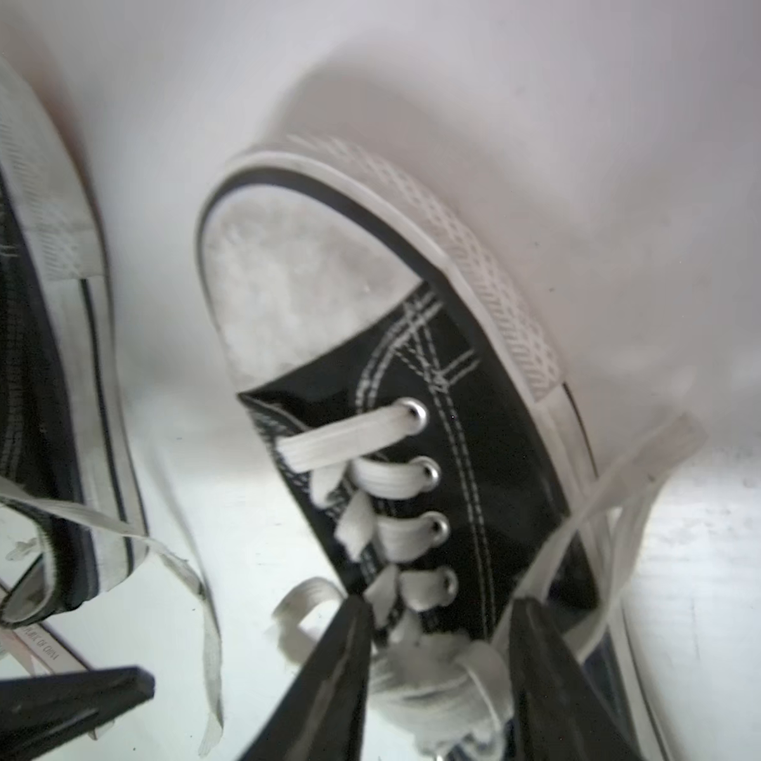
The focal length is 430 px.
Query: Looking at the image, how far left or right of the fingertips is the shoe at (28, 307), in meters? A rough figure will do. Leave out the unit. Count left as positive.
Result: 0.18
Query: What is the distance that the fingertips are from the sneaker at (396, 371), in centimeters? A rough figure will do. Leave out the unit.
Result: 5
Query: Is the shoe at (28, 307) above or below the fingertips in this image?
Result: above
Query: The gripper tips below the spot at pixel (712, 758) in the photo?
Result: no
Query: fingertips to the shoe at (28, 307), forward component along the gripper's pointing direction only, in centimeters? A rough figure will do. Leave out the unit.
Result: 11
